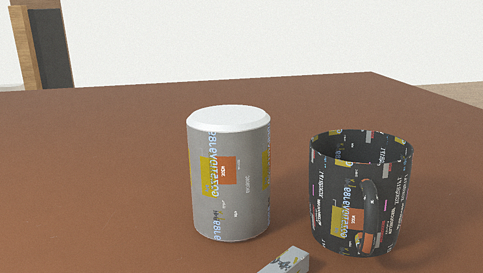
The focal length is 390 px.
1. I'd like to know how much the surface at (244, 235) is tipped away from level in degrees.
90 deg
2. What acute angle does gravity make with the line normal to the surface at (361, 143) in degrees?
90 deg
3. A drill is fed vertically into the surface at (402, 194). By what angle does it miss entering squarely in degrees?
88 deg
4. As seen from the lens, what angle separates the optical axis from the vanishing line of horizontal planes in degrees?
19 deg
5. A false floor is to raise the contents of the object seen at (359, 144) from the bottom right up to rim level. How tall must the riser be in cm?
8.0 centimetres
